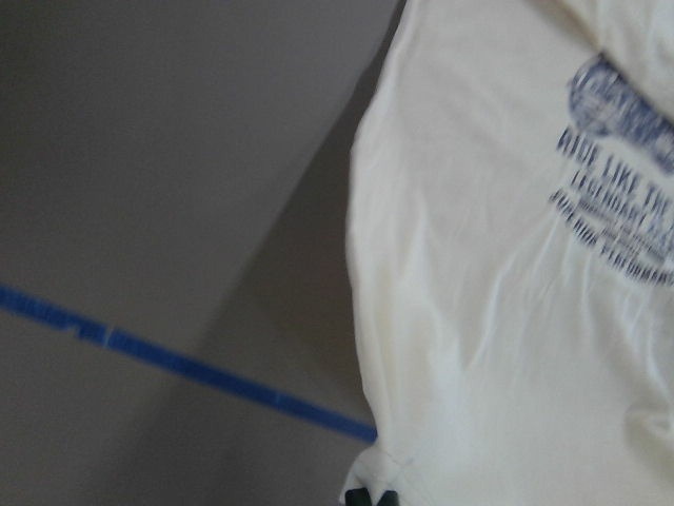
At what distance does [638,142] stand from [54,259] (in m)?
0.391

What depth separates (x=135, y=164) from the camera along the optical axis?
10.17 inches

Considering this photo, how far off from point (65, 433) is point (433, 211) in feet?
0.781

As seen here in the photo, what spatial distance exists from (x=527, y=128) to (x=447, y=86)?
0.066 m

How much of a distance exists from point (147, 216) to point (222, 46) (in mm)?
101

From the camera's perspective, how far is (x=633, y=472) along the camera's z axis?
0.349m

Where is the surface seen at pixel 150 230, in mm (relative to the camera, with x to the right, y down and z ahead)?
(-100, -14, 262)

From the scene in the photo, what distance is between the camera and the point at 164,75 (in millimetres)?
259

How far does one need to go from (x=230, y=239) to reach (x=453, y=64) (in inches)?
6.90

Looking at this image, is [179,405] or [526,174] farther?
[526,174]

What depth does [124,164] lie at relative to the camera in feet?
0.843

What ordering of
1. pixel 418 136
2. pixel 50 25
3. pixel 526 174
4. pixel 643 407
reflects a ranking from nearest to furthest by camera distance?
pixel 50 25 < pixel 418 136 < pixel 526 174 < pixel 643 407

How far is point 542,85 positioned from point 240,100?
0.202 metres

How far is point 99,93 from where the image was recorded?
25.1 cm

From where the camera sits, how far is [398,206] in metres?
0.296

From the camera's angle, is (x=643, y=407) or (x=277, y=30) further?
(x=643, y=407)

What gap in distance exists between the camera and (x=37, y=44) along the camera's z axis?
242 millimetres

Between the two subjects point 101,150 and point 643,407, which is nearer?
point 101,150

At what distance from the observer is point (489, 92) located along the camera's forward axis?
0.315 m

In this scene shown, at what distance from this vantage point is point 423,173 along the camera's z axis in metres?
0.304

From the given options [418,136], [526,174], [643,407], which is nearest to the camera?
[418,136]

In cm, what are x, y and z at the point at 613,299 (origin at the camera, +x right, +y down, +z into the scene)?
(20.3, 3.2, 35.9)

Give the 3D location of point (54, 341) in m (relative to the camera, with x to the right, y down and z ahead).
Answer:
(-0.143, 0.043, 0.248)
